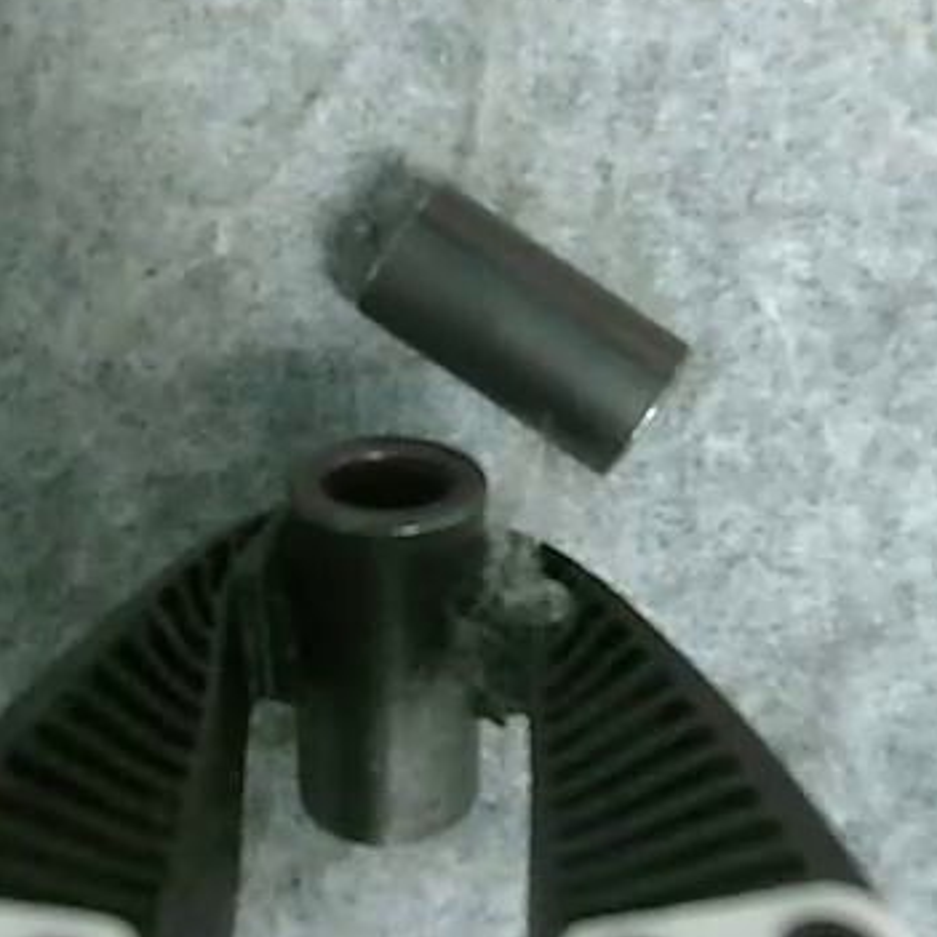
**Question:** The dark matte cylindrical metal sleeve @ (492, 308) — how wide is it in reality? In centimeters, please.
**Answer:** 1.6 cm

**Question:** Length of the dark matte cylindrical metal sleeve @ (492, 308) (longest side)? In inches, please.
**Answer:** 1.3 in

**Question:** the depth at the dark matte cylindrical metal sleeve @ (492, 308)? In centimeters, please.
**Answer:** 12.5 cm

